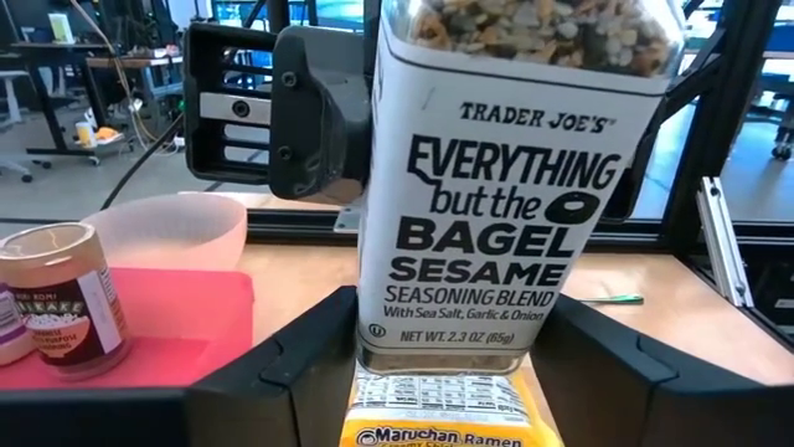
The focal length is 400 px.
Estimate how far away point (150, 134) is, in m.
3.837
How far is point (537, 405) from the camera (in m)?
0.300
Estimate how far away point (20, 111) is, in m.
3.287
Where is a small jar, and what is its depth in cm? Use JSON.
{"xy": [56, 299], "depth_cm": 28.2}
